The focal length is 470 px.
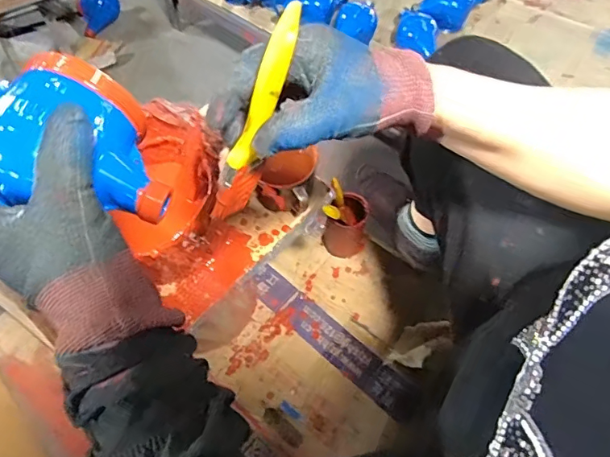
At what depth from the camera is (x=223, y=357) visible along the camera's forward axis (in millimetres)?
788

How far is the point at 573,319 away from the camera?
0.743 ft

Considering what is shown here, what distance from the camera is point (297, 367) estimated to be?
78.1 centimetres

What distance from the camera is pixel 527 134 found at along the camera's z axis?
336 millimetres

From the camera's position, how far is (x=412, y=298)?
2.724 ft

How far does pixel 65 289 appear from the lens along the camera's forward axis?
221 mm

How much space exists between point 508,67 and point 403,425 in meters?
0.542

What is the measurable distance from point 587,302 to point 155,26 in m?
1.286

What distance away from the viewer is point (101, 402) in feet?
0.714

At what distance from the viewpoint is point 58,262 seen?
8.72 inches

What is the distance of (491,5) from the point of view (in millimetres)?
1089

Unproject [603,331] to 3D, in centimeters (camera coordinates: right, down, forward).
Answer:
(13.1, 4.5, 21.0)

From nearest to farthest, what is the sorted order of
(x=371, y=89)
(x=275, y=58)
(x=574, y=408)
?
(x=574, y=408)
(x=275, y=58)
(x=371, y=89)

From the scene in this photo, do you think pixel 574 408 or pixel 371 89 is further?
pixel 371 89

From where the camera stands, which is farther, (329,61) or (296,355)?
(296,355)

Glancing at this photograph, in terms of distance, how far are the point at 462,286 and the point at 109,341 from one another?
1.257 feet

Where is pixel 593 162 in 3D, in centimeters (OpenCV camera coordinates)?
(20.9, -4.8, 34.7)

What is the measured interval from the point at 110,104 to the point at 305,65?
11.8 cm

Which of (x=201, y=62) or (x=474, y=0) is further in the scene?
(x=201, y=62)

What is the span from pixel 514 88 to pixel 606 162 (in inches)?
3.38

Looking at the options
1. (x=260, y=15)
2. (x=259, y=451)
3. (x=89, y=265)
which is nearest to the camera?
(x=89, y=265)

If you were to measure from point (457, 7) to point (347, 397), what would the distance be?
84.8 cm

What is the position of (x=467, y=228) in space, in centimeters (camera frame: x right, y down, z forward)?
(16.6, -0.1, 48.3)
